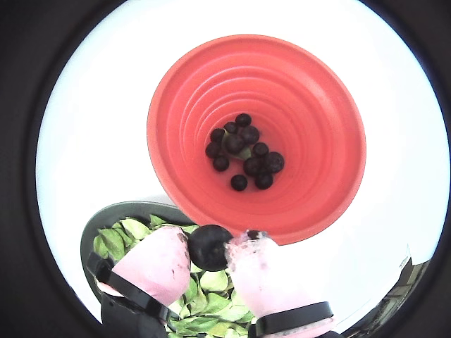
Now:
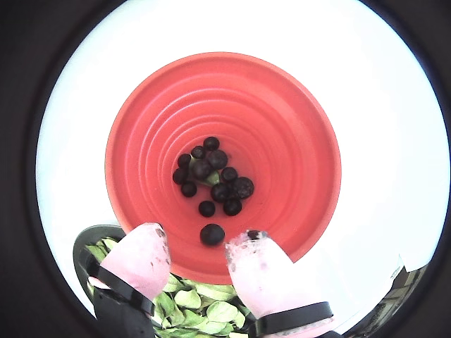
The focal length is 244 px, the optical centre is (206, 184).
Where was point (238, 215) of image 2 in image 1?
[269, 189]
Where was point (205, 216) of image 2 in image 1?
[237, 190]
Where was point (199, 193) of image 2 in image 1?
[232, 167]
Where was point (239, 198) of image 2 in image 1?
[271, 172]
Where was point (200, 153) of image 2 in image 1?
[233, 128]
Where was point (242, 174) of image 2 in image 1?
[273, 149]
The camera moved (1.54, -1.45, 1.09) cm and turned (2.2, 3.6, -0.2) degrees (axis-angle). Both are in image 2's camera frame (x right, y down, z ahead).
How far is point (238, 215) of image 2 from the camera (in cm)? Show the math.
Match in image 1: (269, 189)
Lens distortion: small
Corrected for the turn = (269, 189) rotated by (-2.2, -3.6, 0.2) degrees = (253, 198)
Shift in y = 198 - 215 = -17 px
Pixels from centre = 198 - 184 = 14 px
Depth = (focal length * move down - pixels from centre * move ahead) / shift = (244 * (-1.45) - 14 * 1.09) / (-17) = (-353.8 - 15.26) / (-17) = -369.06 / (-17) = 21.7 cm
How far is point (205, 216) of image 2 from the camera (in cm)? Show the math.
Match in image 1: (237, 190)
Lens distortion: small
Corrected for the turn = (237, 190) rotated by (-2.2, -3.6, 0.2) degrees = (222, 199)
Shift in x = 222 - 205 = 17 px
Pixels from centre = 222 - 206 = 16 px
Depth = (focal length * move right - pixels from centre * move ahead) / shift = (244 * 1.54 - 16 * 1.09) / 17 = (375.76 - 17.44) / 17 = 358.32 / 17 = 21.1 cm
